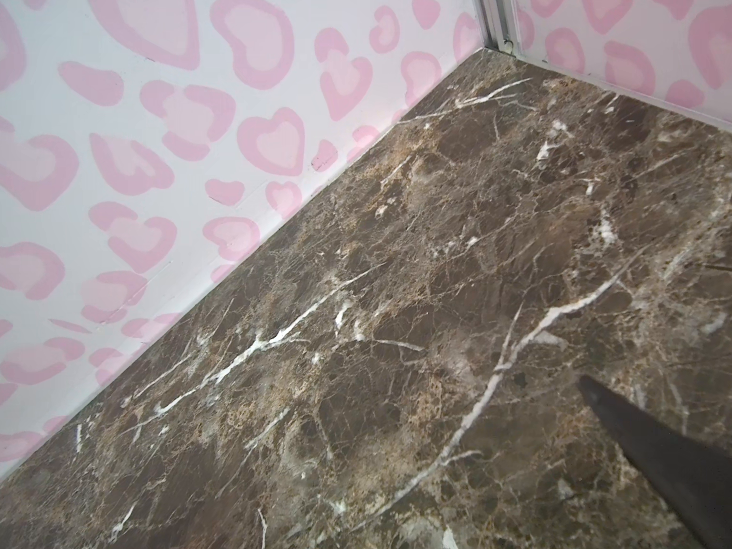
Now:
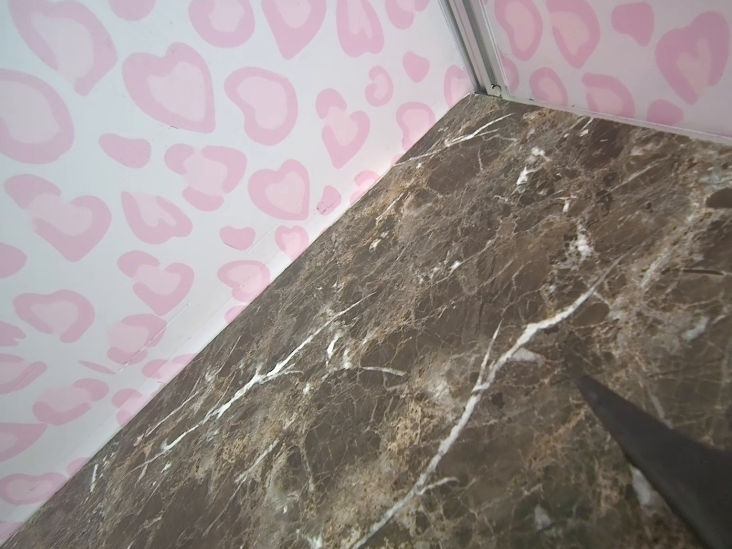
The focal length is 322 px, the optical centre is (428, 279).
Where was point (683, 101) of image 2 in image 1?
[710, 86]
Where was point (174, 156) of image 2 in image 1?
[151, 94]
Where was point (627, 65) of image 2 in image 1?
[658, 39]
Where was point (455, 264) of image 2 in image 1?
[472, 240]
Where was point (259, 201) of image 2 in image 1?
[249, 152]
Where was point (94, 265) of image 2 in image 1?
[61, 216]
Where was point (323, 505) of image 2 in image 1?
[343, 472]
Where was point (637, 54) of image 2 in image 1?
[670, 29]
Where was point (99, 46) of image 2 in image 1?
out of view
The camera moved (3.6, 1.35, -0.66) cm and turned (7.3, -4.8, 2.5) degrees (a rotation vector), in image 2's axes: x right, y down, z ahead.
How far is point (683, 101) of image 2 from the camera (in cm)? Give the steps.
Same point in image 1: (710, 86)
Lens distortion: small, but non-square pixels can throw off triangulation
Depth by eye ~ 27.6 cm
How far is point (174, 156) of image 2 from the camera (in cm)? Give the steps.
Same point in image 1: (151, 94)
Lens distortion: small, but non-square pixels can throw off triangulation
Depth by eye ~ 36.0 cm
